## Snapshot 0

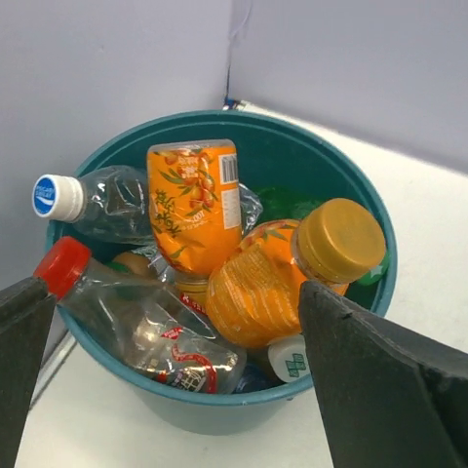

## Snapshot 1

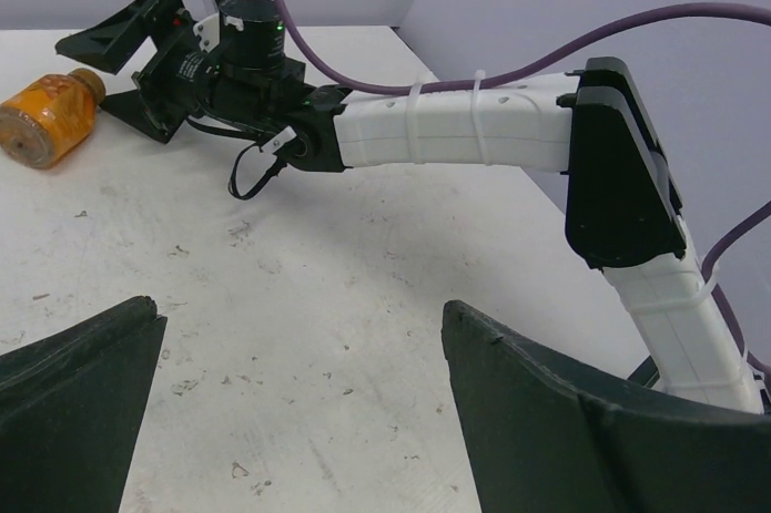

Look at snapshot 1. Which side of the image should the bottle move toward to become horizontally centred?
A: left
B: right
B
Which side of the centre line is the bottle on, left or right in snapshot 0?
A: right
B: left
B
